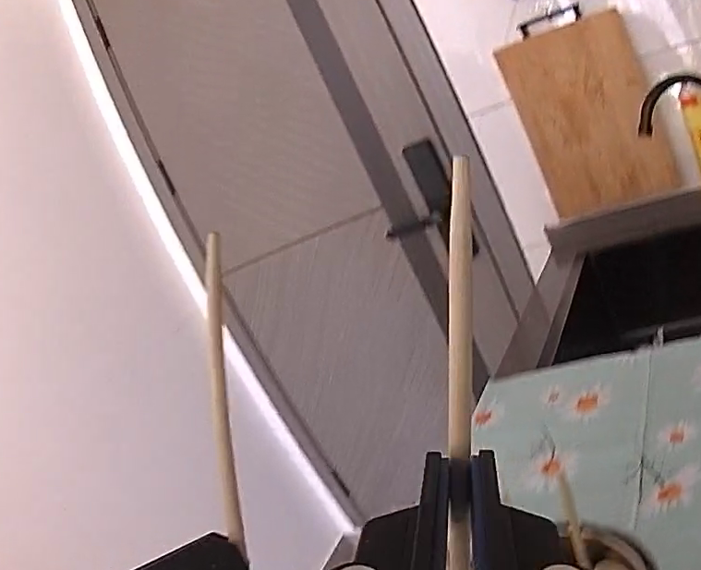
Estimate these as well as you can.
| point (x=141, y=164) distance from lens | 157 centimetres |
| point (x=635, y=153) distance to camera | 94 centimetres |
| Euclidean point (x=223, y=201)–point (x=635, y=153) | 104 centimetres |
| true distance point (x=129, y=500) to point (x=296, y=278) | 75 centimetres |
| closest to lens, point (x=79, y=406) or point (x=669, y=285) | point (x=669, y=285) |
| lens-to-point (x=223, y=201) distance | 151 centimetres |
